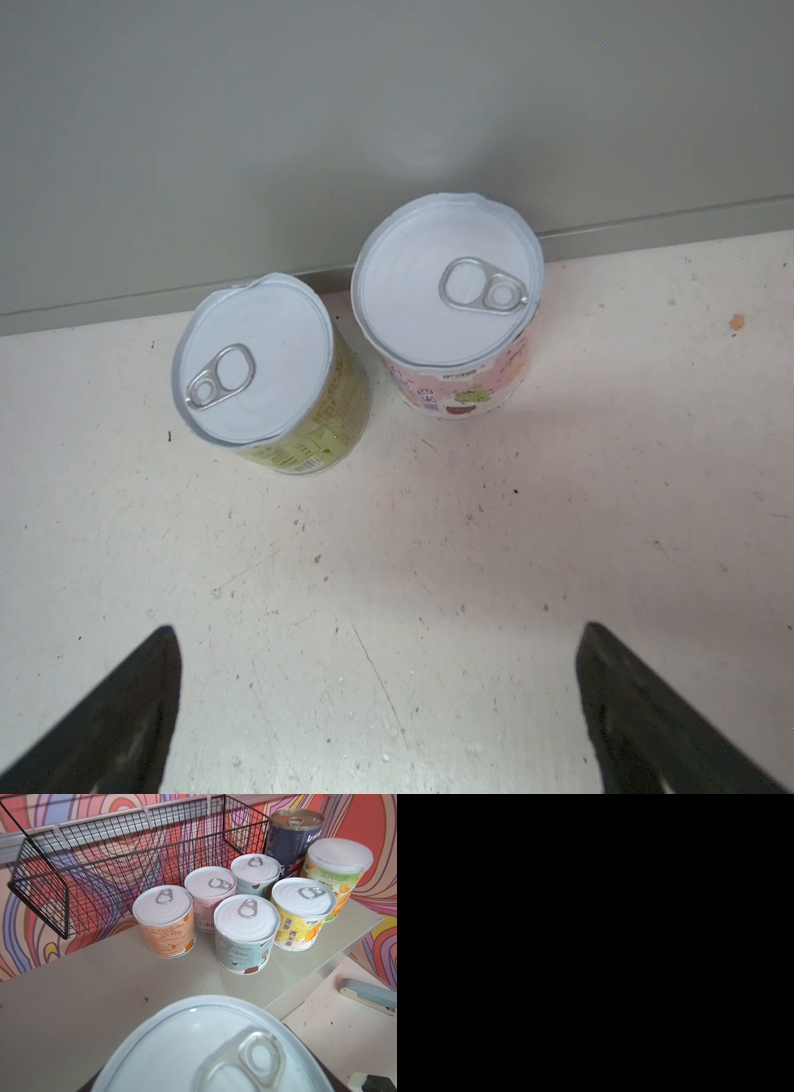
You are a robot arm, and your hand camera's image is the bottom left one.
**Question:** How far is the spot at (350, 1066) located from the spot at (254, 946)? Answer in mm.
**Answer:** They're about 507 millimeters apart.

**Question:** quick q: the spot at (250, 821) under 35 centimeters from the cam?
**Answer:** no

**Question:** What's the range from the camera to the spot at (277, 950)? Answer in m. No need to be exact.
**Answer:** It's 0.23 meters away.

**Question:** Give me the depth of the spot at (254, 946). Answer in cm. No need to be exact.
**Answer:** Maybe 17 centimeters.

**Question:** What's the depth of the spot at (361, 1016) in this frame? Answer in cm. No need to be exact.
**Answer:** Close to 46 centimeters.

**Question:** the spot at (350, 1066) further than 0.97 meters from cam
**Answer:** no

